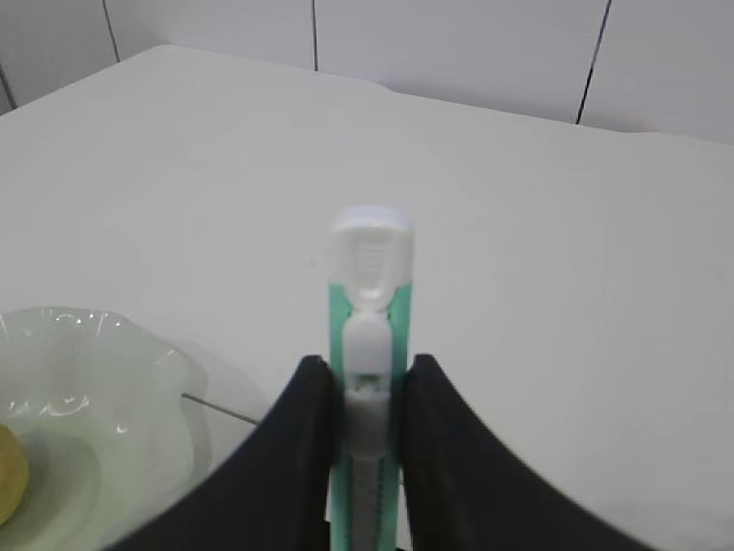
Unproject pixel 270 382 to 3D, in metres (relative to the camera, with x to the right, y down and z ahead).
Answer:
(-0.072, 0.093, 0.409)

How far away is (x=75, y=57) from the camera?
109.7cm

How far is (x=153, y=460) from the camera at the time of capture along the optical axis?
338 mm

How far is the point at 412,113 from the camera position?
774 millimetres

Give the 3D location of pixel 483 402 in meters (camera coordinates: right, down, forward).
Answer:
(0.080, 0.104, 0.396)

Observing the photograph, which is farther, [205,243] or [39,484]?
[205,243]

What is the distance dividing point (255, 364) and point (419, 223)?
9.08 inches

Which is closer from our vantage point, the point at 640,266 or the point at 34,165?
the point at 640,266

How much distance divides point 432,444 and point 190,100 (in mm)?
801

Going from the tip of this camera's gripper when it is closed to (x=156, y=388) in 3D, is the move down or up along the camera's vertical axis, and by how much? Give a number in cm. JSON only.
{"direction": "down", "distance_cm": 5.9}

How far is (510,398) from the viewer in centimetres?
39.9

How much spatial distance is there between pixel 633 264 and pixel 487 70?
381mm

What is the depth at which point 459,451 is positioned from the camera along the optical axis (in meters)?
0.08

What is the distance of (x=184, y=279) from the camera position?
0.50 meters

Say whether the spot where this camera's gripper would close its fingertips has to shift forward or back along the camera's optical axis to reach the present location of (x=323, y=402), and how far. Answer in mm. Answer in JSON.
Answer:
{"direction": "back", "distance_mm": 24}

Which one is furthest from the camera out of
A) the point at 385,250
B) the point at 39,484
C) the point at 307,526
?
the point at 39,484

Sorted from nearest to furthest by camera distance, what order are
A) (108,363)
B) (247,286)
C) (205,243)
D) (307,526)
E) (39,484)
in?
1. (307,526)
2. (39,484)
3. (108,363)
4. (247,286)
5. (205,243)

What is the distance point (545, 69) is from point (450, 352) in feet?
1.58

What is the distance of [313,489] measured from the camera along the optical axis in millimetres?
84

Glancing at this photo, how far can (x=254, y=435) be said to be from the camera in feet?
0.28

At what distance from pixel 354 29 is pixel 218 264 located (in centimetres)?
47.2

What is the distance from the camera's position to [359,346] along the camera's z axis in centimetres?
10.3

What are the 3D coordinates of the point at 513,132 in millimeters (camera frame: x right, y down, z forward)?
(187, -157, 731)

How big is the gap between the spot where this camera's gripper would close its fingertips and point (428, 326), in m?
0.34

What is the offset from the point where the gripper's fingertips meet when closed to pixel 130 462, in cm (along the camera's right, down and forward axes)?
(-14.6, 10.3, 22.9)

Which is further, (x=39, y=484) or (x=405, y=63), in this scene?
(x=405, y=63)

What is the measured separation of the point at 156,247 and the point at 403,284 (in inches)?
18.86
